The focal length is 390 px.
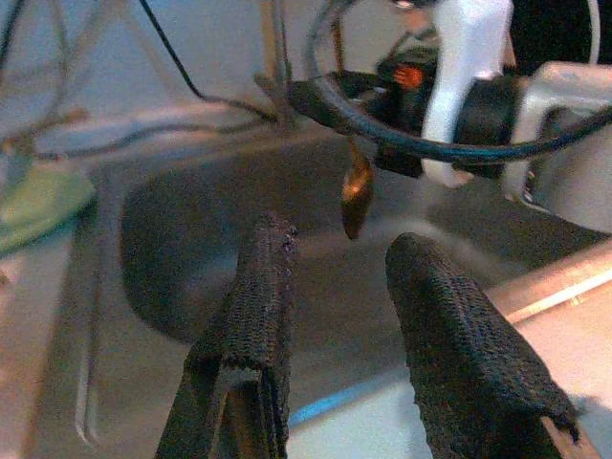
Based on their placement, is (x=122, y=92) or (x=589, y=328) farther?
(x=122, y=92)

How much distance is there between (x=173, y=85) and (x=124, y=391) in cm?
42.8

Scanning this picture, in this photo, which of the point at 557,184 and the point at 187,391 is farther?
the point at 557,184

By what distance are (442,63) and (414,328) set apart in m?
0.12

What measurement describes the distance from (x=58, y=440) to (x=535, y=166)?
221 millimetres

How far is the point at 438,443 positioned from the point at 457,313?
0.96 inches

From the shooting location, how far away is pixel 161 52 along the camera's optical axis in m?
0.47

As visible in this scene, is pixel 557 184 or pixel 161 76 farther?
pixel 161 76

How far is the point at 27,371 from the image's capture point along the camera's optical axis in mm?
185

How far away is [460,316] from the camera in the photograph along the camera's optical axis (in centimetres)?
6.7

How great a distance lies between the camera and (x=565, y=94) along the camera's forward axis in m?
0.14

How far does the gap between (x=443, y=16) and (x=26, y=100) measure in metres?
0.48

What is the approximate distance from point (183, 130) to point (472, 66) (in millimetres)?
436

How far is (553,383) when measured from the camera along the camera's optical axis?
0.193 ft

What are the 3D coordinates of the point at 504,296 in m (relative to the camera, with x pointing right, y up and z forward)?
(0.107, -0.035, 0.210)

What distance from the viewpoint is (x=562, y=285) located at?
0.707ft

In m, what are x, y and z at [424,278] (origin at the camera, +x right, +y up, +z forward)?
(0.024, -0.009, 0.079)

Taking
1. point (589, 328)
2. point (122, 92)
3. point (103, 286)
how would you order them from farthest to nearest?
point (122, 92) → point (103, 286) → point (589, 328)

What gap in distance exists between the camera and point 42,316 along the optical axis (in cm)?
22.1

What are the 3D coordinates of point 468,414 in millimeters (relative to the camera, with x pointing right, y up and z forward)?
(25, -29, 61)

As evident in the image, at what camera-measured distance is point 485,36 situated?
0.15 metres

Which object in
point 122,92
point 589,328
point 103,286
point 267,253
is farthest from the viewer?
point 122,92

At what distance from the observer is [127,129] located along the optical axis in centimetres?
49.3
